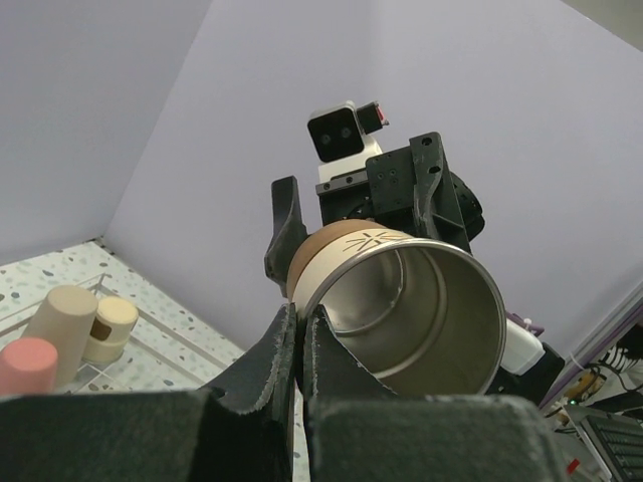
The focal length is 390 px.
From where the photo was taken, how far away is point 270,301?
92.7cm

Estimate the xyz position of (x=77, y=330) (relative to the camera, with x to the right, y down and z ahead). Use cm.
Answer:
(-32.9, 11.4, 51.0)

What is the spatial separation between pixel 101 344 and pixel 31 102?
0.39m

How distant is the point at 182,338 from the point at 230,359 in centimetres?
11.4

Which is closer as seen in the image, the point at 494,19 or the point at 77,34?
the point at 77,34

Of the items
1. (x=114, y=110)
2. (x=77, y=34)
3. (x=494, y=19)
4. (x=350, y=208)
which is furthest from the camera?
(x=114, y=110)

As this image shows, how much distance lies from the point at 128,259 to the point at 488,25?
0.95 metres

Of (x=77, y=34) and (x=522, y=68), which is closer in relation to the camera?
(x=77, y=34)

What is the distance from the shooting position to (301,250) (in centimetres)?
18.3

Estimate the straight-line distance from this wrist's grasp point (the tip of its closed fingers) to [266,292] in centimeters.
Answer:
79.4

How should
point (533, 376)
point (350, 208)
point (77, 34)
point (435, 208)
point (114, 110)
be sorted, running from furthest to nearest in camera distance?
point (114, 110) > point (77, 34) > point (533, 376) > point (350, 208) > point (435, 208)

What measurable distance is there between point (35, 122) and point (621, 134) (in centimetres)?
99.9

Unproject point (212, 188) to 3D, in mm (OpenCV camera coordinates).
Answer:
(-265, -129, 899)

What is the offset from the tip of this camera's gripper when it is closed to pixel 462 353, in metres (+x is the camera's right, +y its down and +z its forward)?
(0.062, 0.020, 0.009)

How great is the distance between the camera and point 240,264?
924mm

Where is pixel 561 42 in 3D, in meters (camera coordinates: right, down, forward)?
(0.412, -0.356, 0.683)

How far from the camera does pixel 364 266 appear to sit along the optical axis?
196 mm

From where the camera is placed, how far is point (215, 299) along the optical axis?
0.96 metres

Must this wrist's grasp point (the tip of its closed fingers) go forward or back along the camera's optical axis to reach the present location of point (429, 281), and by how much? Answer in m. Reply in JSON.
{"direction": "forward", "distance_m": 0.031}

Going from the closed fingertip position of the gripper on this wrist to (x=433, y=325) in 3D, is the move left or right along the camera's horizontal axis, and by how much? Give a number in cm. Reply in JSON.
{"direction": "right", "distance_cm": 5.5}

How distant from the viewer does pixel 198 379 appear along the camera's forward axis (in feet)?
2.49

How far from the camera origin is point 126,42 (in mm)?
683

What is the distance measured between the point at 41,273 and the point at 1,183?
0.649 ft

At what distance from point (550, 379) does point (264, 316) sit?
2.022 feet

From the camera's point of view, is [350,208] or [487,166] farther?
[487,166]

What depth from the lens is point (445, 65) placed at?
0.73 meters

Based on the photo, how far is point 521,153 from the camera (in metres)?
0.74
